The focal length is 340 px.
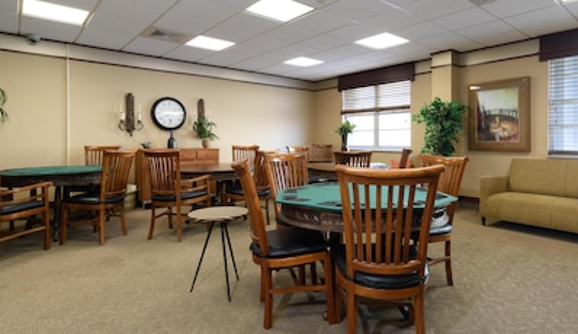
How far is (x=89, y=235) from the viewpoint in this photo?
4.40 meters

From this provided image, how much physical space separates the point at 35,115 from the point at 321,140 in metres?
5.47

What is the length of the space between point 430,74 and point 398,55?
0.73m

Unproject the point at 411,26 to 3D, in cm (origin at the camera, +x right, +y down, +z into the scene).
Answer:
(167, -189, 438)

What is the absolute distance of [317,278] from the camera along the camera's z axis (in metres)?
2.88

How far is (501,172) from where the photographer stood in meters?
5.17

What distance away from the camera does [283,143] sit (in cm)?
824

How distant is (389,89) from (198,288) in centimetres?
565

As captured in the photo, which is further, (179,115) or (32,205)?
(179,115)

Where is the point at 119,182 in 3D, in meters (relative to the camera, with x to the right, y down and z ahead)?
(-1.90, 0.16, 4.20)

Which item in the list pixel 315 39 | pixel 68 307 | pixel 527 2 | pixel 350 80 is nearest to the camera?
pixel 68 307

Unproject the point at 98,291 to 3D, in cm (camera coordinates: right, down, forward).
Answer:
(-142, 93, 284)

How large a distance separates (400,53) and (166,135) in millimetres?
4565

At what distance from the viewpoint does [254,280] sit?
2.89 meters

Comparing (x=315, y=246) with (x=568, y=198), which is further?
(x=568, y=198)

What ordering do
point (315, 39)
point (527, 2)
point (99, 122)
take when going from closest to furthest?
1. point (527, 2)
2. point (315, 39)
3. point (99, 122)

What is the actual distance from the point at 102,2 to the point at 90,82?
238 centimetres

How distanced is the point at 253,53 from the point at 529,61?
4.39 m

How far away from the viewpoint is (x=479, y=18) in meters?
3.96

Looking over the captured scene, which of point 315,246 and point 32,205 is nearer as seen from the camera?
point 315,246

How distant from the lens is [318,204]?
2.04 m

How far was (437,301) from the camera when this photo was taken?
2.40 m

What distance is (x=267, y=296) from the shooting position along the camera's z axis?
214 cm
